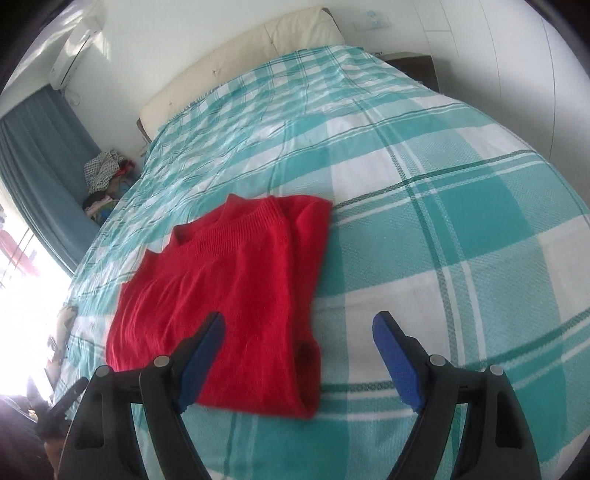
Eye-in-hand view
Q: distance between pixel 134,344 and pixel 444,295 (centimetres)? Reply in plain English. The real-world distance between pixel 134,344 and pixel 444,295 is approximately 35.4cm.
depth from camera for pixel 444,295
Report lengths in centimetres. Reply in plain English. Measured from the camera, pixel 444,295 is 13.3cm away.
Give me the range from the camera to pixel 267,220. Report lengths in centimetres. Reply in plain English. Looking through the camera, pixel 267,220 is about 25.0cm away.
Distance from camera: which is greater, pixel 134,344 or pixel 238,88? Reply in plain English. Of pixel 134,344 and pixel 238,88, the one with the larger depth is pixel 238,88.
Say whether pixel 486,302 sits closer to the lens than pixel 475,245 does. Yes.
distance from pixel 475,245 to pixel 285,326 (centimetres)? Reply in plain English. The 3D distance between pixel 475,245 and pixel 285,326 comes to 15.7cm.
